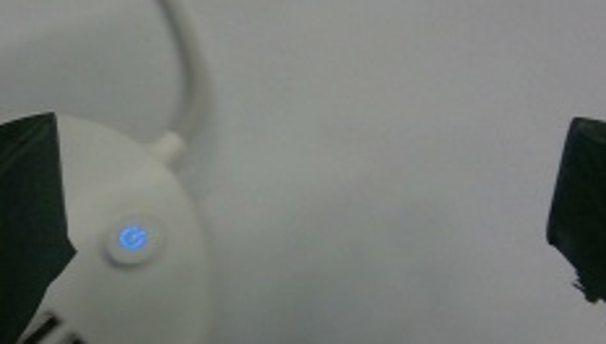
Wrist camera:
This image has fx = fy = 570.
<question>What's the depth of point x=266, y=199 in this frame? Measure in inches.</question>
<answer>about 7.7 in</answer>
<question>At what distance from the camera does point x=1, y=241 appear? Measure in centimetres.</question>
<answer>about 7.1 cm</answer>
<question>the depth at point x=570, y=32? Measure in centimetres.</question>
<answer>about 26.6 cm</answer>
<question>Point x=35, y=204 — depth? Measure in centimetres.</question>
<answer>about 8.1 cm</answer>
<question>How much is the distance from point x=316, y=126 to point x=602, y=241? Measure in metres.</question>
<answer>about 0.139 m</answer>
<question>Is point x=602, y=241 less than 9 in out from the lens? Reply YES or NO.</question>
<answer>YES</answer>
